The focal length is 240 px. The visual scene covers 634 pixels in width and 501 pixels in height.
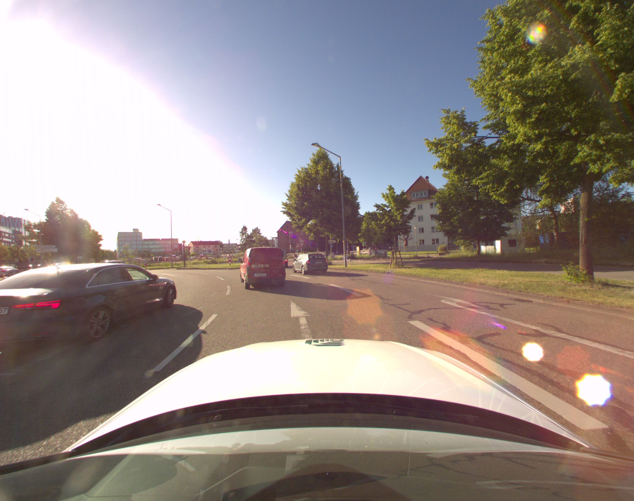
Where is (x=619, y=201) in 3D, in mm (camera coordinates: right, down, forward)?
(23556, -3727, 18724)

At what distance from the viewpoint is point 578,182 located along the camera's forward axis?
24.9ft

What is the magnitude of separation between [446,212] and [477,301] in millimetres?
15502

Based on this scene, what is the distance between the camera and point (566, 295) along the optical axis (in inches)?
238

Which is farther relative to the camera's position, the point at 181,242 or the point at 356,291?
the point at 181,242

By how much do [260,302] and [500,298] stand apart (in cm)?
697

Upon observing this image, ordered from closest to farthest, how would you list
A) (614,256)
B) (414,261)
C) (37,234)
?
(614,256) < (414,261) < (37,234)

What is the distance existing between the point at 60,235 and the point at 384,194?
203ft

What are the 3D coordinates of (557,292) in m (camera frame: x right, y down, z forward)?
(6.33, 1.16, 6.36)

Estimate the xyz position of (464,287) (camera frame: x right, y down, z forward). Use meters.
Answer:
(5.30, 1.38, 8.77)

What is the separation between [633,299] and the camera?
17.7ft

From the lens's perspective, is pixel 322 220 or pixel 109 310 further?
pixel 322 220

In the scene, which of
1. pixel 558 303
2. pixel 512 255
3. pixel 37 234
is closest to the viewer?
pixel 558 303

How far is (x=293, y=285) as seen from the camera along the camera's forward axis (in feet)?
34.8

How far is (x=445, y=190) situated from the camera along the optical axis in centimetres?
2037

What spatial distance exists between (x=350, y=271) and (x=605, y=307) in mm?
12257

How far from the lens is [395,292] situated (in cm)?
817

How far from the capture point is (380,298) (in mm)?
7286

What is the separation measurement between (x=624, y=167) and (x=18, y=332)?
12.3 meters

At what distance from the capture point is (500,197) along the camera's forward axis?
9.14m

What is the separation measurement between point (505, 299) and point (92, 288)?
9.64 meters

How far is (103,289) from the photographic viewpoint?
4.57 metres
